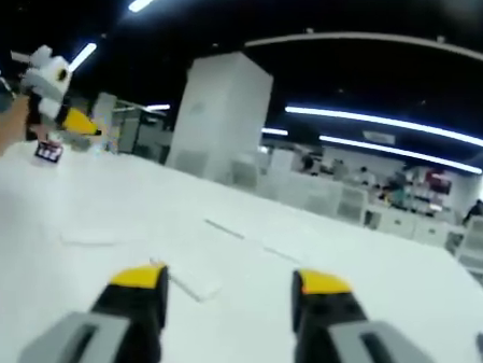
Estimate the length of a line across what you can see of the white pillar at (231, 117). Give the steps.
Physical size: about 140.0 cm
Opposite edges: (181, 105), (264, 125)
Size in pixels = sqrt((264 - 181)^2 + (125 - 105)^2) = 85 px
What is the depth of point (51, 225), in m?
0.249
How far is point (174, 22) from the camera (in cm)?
277.9
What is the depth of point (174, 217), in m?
0.463
